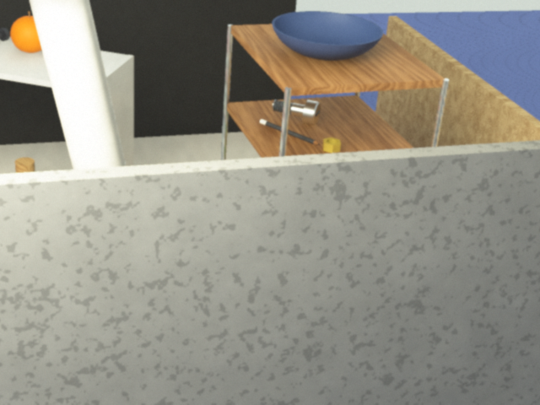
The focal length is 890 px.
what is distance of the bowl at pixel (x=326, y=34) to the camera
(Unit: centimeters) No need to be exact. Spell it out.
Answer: one hundred forty-one centimetres
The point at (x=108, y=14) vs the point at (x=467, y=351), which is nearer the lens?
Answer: the point at (x=467, y=351)
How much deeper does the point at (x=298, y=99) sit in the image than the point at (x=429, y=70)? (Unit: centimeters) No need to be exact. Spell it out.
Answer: twenty-three centimetres
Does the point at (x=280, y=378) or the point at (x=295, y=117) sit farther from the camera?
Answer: the point at (x=295, y=117)
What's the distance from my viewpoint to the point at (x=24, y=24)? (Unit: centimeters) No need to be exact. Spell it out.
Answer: one hundred fifty-one centimetres
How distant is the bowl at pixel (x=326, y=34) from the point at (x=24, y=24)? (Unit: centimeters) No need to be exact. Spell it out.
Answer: fifty-two centimetres
